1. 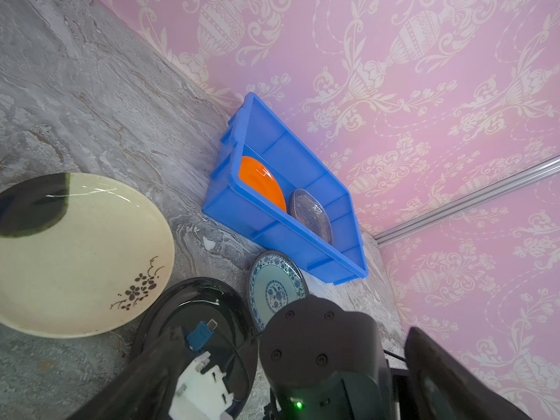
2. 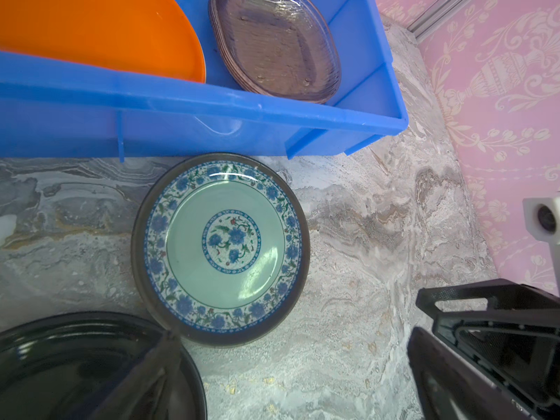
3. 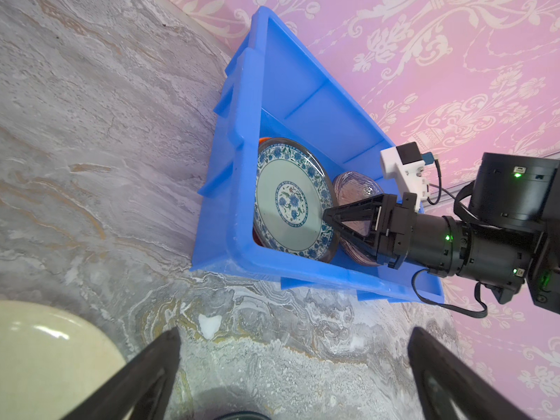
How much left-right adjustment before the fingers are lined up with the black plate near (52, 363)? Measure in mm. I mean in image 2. It's 135 mm to the left.
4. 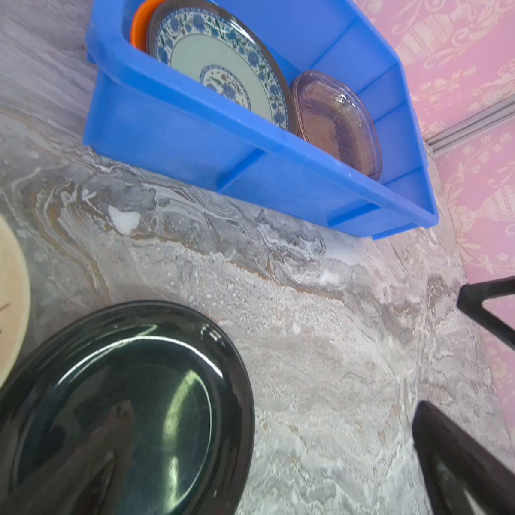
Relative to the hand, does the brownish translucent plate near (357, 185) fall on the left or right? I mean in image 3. The brownish translucent plate near (357, 185)? right.
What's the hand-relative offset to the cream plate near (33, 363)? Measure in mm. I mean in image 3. 138 mm to the left, 37 mm down and 14 mm forward to reach the cream plate near (33, 363).
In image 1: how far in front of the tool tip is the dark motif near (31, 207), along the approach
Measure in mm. I'd say 123 mm.
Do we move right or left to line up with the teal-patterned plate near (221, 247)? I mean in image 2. Looks like left.
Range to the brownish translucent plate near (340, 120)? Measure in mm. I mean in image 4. Depth: 400 mm.
